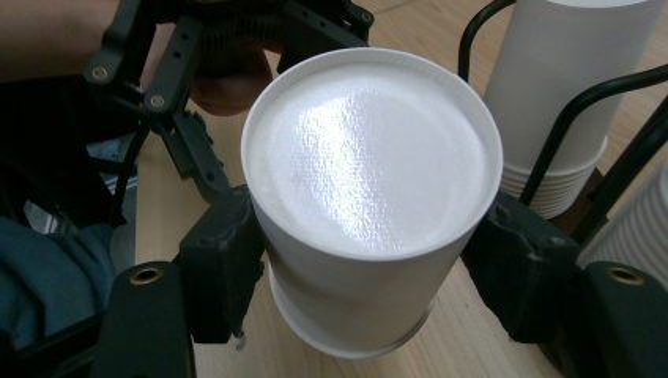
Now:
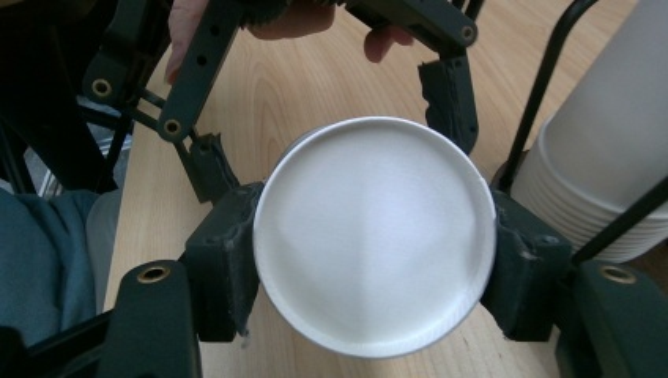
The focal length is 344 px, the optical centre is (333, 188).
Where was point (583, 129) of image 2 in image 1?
[495, 116]
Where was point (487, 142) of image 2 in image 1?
hidden
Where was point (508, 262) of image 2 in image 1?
on the gripper
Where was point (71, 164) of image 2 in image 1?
[84, 205]
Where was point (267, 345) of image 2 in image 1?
[278, 325]
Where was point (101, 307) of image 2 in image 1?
hidden
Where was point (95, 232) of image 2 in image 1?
[118, 258]
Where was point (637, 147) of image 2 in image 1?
[528, 124]
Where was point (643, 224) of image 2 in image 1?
[552, 181]
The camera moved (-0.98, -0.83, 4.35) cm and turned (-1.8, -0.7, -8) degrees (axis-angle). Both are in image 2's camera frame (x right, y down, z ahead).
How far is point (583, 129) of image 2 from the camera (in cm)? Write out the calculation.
Same point in image 1: (495, 116)
Lens distortion: small
Corrected for the turn = (495, 116) rotated by (1.8, 0.7, 8) degrees = (510, 128)
Disparity in x = 510 − 583 = -73 px
Pixels from centre = 510 − 333 = 177 px
Depth = (focal length × move right − pixels from centre × move ahead) ÷ disparity = (344 × (-0.98) − 177 × 4.35) ÷ (-73) = (-337.12 − 769.95) ÷ (-73) = -1107.07 ÷ (-73) = 15.2 cm
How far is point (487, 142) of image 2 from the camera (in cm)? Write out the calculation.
Same point in image 1: hidden, so can't triangulate
Depth ≈ 26.1 cm
